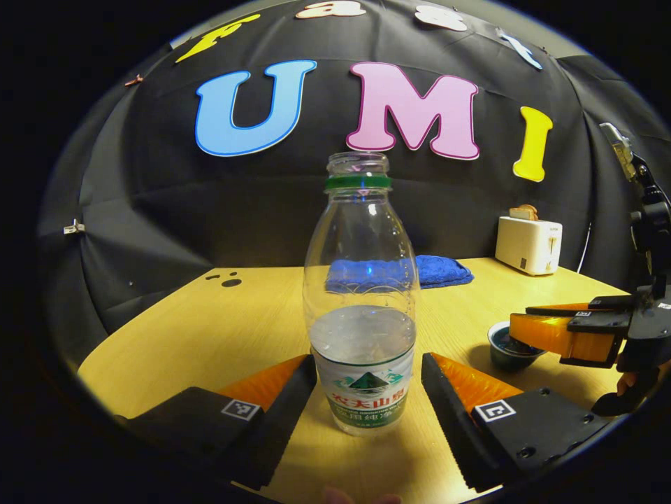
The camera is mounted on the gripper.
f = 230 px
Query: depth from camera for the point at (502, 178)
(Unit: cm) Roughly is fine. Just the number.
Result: 46
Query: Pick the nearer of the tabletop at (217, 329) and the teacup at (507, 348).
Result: teacup
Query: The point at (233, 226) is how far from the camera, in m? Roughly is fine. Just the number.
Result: 0.55
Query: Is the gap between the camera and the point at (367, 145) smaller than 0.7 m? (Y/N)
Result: Y
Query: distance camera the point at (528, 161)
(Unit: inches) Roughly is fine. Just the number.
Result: 17
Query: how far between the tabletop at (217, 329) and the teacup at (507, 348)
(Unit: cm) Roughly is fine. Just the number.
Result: 41
